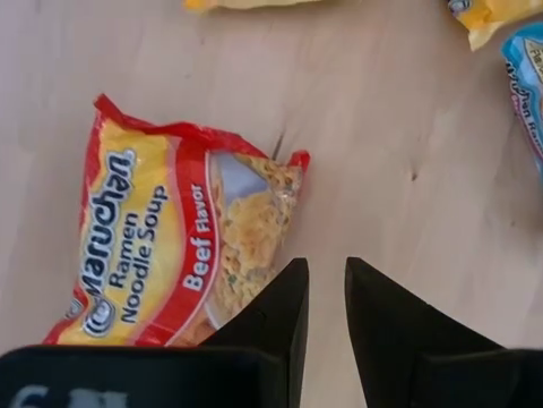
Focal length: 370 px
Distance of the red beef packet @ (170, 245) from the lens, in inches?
Maybe 7.3 in.
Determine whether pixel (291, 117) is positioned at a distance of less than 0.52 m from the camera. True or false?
True.
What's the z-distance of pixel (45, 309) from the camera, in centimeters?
Close to 23.9 cm.
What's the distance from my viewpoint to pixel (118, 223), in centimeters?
18.5 cm from the camera.
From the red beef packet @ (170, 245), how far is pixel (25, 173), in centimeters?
Looks like 12.3 cm.
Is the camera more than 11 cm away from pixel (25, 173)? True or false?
True.
